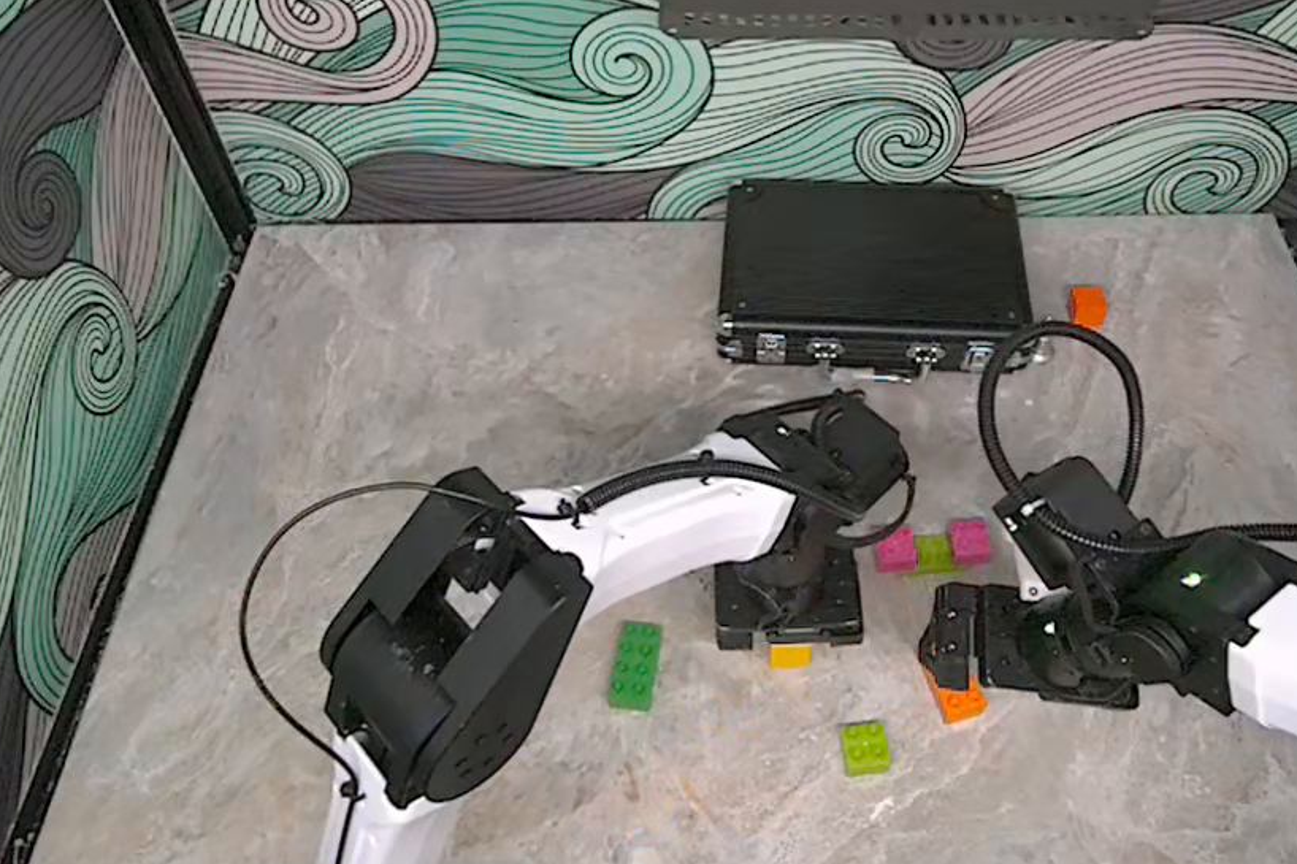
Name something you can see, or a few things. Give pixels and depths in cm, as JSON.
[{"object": "lime green small lego brick", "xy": [864, 747], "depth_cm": 86.3}, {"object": "dark green long lego brick", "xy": [639, 657], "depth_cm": 91.0}]
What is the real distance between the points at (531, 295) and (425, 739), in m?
0.721
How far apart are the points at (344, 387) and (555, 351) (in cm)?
20.2
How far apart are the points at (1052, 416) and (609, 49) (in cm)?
55.0
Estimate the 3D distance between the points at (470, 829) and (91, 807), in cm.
28.3
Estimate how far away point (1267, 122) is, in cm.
118.6
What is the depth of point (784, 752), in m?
0.878
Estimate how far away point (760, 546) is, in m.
0.665
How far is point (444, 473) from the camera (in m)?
1.049
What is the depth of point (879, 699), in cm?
90.7
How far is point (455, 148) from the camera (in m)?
1.238
